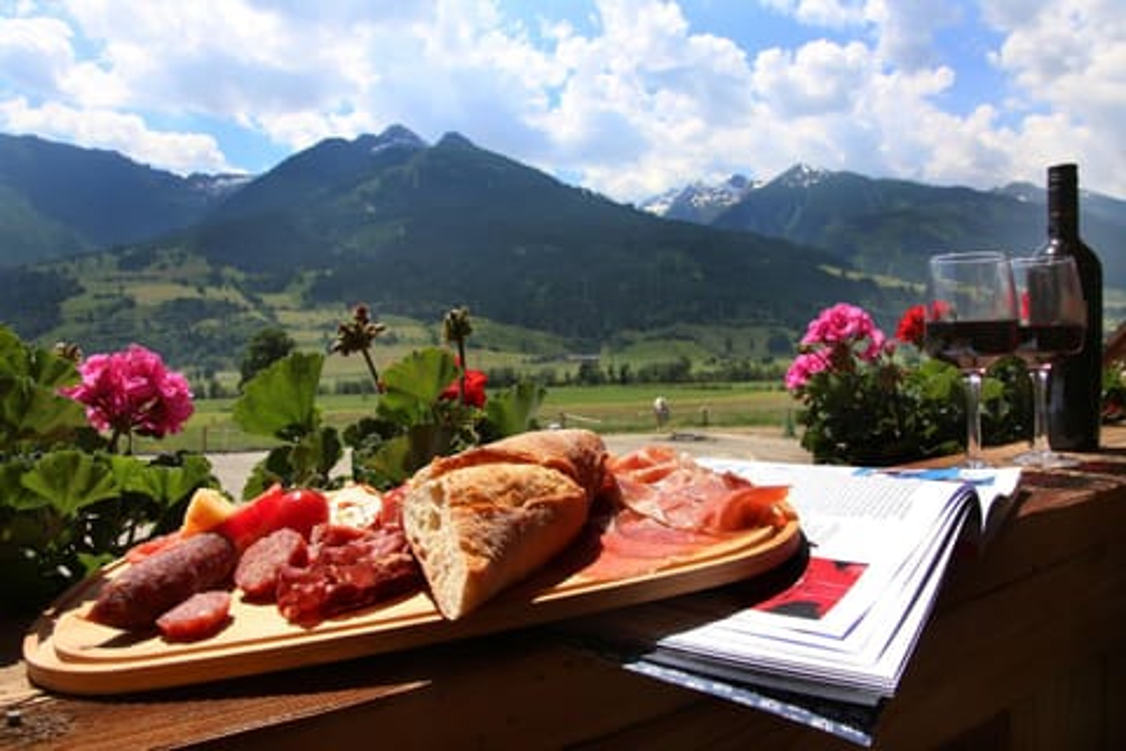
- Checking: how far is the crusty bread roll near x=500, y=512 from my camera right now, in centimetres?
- 64.6 centimetres
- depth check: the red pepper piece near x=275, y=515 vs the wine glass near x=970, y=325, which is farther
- The wine glass
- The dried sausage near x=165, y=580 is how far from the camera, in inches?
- 24.7 inches
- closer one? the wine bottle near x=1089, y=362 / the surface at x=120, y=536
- The surface at x=120, y=536
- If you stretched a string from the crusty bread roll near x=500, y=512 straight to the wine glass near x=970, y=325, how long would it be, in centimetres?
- 61.7 centimetres
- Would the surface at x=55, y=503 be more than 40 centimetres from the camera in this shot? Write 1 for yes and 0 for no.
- 1
